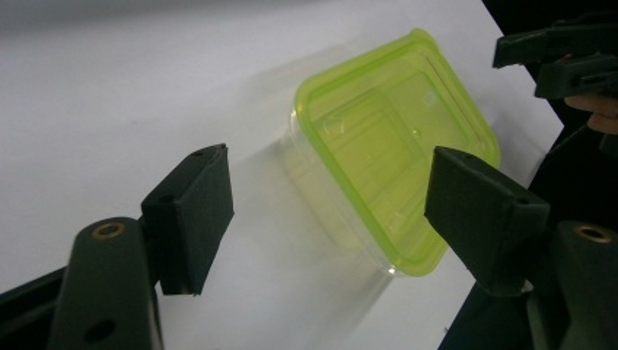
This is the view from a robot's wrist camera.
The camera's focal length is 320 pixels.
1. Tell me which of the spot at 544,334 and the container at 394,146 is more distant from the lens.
That would be the container at 394,146.
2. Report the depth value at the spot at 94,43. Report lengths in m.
It's about 0.153 m away.
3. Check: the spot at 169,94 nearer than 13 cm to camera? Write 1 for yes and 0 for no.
0
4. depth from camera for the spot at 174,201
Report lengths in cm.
The camera is 7.0 cm from the spot at 174,201.
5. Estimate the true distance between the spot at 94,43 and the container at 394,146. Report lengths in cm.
My estimate is 19.9 cm.
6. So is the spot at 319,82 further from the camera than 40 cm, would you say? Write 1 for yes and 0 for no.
0
